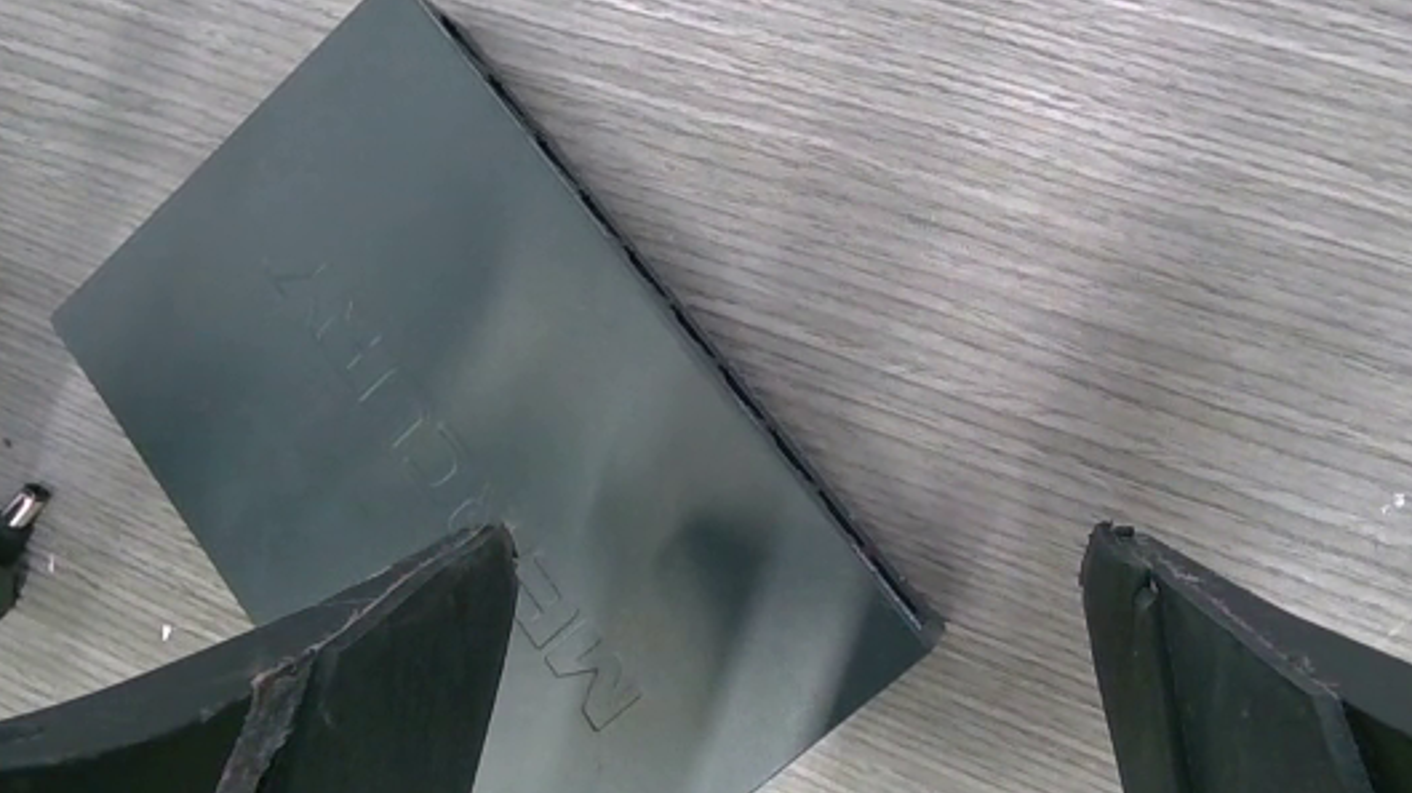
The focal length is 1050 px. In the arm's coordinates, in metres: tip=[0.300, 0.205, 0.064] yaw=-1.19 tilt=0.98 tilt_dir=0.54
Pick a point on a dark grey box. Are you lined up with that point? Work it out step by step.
Dark grey box: pixel (377, 337)
Going straight down, the gripper lands at: (833, 558)
Error right in the picture: about -0.085 m
Error up in the picture: about 0.040 m
Picture right, in the arm's axes = (cos(yaw), sin(yaw)) = (cos(-1.19), sin(-1.19)) = (0.372, -0.928)
Picture up, in the arm's axes = (-sin(yaw), cos(yaw)) = (0.928, 0.372)
Move = error right * picture right + error up * picture up = -0.085 * (0.372, -0.928) + 0.040 * (0.928, 0.372) = (0.005, 0.094) m
Goal = tip + move = (0.300, 0.205) + (0.005, 0.094) = (0.305, 0.299) m
Length of the move = sqrt(0.005^2 + 0.094^2) = 0.094 m
Lined up (within 0.02 m)? 0.094 >= 0.02, so no
